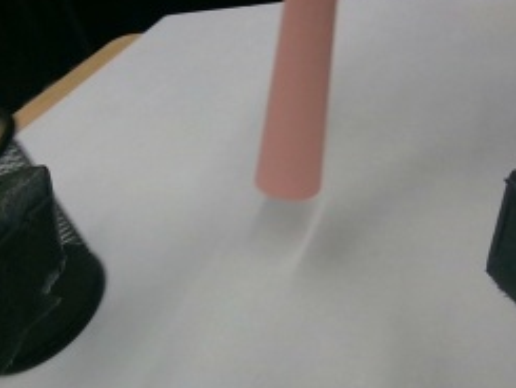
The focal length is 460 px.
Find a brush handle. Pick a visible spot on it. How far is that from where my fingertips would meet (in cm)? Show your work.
Where the fingertips would meet: at (262, 184), depth ~ 10.8 cm
Brush handle: at (298, 89), depth ~ 19.2 cm
Ahead = object depth - fingertip depth = 19.2 - 10.8 = 8.4 cm
Right of the fingertips ~ 1.9 cm
Down from the fingertips ~ -4.4 cm
Distance = sqrt(ahead**2 + right**2 + down**2) = sqrt(8.4**2 + 1.9**2 + (-4.4)**2) = 9.7 cm
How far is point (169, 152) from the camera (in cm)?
33.9
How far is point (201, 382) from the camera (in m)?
0.192
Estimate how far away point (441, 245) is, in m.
0.214
